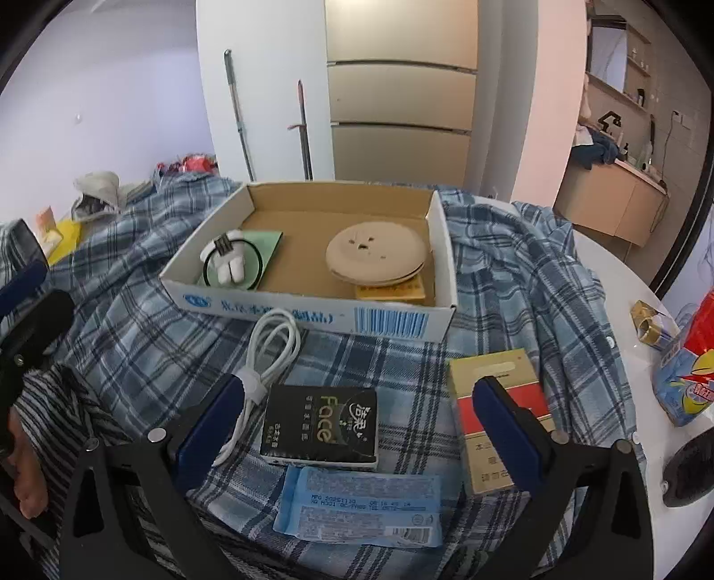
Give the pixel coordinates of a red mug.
The camera can't see the red mug from here.
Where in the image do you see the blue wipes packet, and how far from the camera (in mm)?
(x=357, y=504), 103 mm
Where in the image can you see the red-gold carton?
(x=486, y=365)
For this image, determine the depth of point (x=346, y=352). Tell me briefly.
197 mm.
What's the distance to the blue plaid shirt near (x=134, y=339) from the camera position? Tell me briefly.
Approximately 192 mm.
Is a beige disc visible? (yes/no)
Yes
